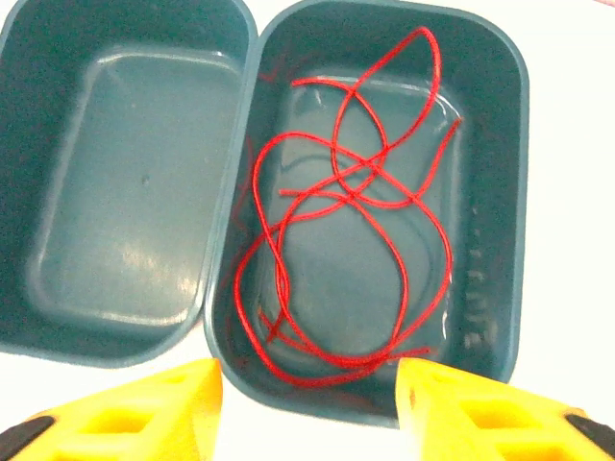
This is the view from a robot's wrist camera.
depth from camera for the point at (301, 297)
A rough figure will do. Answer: 259mm
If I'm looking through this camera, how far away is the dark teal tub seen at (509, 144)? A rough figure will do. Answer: 222mm
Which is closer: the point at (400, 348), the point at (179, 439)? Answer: the point at (179, 439)
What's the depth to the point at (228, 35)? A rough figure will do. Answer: 271mm
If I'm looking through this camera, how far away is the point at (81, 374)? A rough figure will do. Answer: 259mm
